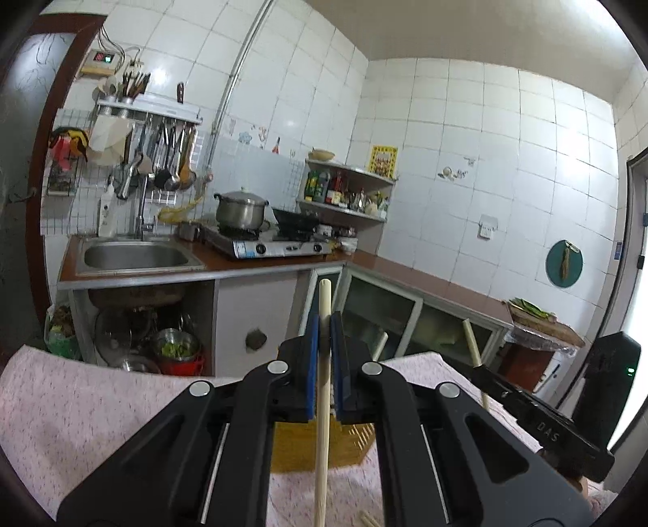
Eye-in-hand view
Quick check: how far is the steel sink at x=137, y=256 from the point at x=344, y=98, in cm? Tell me briefly.
Answer: approx 205.9 cm
Where in the image can you see a pot?
Answer: x=241, y=211
the depth at the corner shelf, in cm? Tell me briefly.
Answer: 203.7 cm, roughly.
The point at x=467, y=264 — depth, in cm? Tell me briefly.
Answer: 164.3 cm or so.
